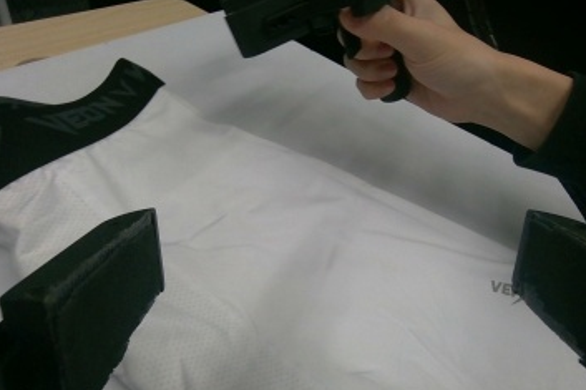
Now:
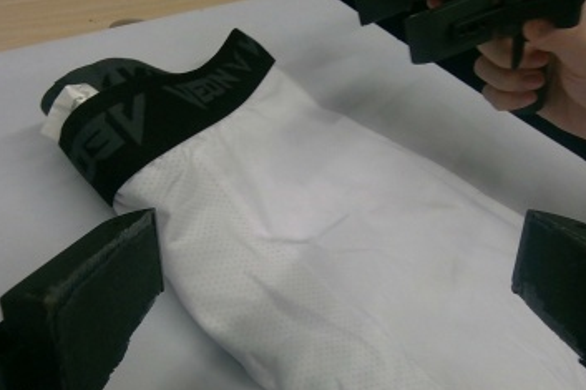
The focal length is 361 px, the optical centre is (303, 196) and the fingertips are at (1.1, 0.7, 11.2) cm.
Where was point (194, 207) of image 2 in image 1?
[53, 222]
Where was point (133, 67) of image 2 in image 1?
out of view
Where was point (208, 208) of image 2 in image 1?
[69, 222]
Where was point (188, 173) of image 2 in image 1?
[46, 192]
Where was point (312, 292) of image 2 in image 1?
[176, 288]
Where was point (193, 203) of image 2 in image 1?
[51, 218]
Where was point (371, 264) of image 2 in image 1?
[242, 258]
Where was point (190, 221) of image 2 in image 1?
[47, 234]
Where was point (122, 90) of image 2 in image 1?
out of view
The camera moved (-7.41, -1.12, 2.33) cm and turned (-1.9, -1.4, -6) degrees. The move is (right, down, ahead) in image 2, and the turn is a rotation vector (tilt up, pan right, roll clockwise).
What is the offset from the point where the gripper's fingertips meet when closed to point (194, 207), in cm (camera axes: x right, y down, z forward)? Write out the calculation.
Same point in image 1: (53, 222)
Lens distortion: small
With the camera's turn undone = (53, 222) rotated by (1.9, 1.4, 6) degrees = (65, 184)
Shift in x = 65 − 194 = -129 px
Pixels from centre = 65 − 303 = -238 px
Depth = (focal length × move right − pixels from centre × move ahead) ÷ shift = (361 × (-7.41) − (-238) × 2.33) ÷ (-129) = (-2675.01 − (-554.54)) ÷ (-129) = -2120.47 ÷ (-129) = 16.4 cm
Right of the camera = (x − centre x) × depth ÷ focal length = (194 − 303) × 16.4 ÷ 361 = -5.0 cm
Down from the camera = (y − centre y) × depth ÷ focal length = (207 − 196) × 16.4 ÷ 361 = 0.5 cm
From the fingertips = (right, down, depth) − fingertips = (-5.0, 0.5, 16.4) − (1.1, 0.7, 11.2) = (-6.1, -0.2, 5.2) cm
Between the fingers? no
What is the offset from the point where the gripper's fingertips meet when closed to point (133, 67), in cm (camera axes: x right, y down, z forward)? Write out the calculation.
Same point in image 1: out of view, so can't triangulate
Depth by eye ≈ 17.2 cm
Right of the camera = (x − centre x) × depth ÷ focal length = (133 − 303) × 17.2 ÷ 361 = -8.1 cm
Down from the camera = (y − centre y) × depth ÷ focal length = (67 − 196) × 17.2 ÷ 361 = -6.1 cm
From the fingertips = (right, down, depth) − fingertips = (-8.1, -6.1, 17.2) − (1.1, 0.7, 11.2) = (-9.2, -6.8, 6.0) cm
Between the fingers? no
